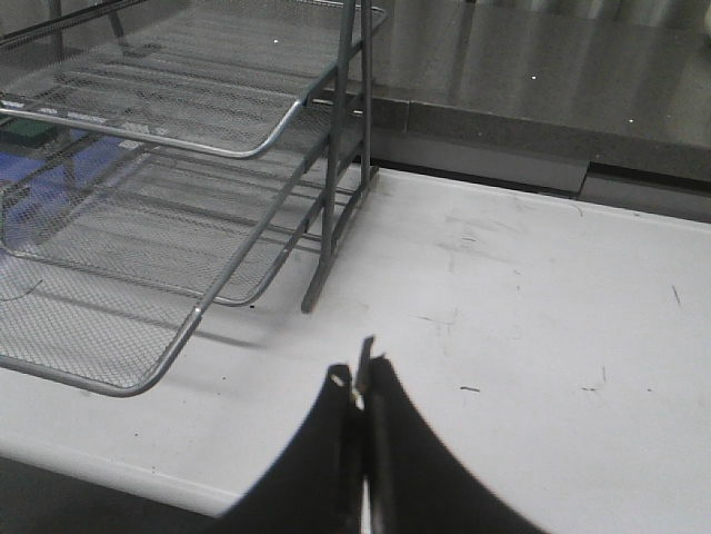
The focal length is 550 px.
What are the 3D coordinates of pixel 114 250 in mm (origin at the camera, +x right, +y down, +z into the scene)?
(-228, -3, 530)

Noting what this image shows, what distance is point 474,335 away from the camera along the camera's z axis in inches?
18.98

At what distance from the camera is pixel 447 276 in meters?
0.547

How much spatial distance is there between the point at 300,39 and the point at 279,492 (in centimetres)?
60.2

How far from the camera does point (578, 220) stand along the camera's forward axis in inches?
25.57

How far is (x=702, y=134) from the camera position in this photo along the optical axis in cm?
64.1

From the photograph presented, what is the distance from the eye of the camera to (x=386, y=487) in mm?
71

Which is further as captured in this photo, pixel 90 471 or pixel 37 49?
pixel 37 49

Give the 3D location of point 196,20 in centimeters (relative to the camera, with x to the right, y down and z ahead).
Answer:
(-18.0, -26.9, 63.7)

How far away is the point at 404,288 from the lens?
0.527 metres

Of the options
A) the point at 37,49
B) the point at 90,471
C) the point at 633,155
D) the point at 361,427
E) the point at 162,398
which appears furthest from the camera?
the point at 633,155

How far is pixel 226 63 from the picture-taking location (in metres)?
0.528

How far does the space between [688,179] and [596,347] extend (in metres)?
0.295

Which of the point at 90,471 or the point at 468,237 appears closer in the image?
the point at 90,471

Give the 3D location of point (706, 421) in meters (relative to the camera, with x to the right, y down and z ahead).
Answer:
(0.272, 0.128, 0.423)

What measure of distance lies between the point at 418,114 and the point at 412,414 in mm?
610

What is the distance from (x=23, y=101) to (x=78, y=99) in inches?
1.54

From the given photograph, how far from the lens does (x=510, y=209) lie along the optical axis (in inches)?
25.98

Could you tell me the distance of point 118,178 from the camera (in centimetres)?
61.0

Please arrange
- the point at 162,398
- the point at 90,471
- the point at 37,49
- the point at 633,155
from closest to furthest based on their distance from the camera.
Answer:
the point at 90,471, the point at 162,398, the point at 37,49, the point at 633,155

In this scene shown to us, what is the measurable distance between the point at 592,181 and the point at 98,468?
0.602 m

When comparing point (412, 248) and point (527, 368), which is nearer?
point (527, 368)

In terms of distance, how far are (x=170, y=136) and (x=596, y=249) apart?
1.493 feet
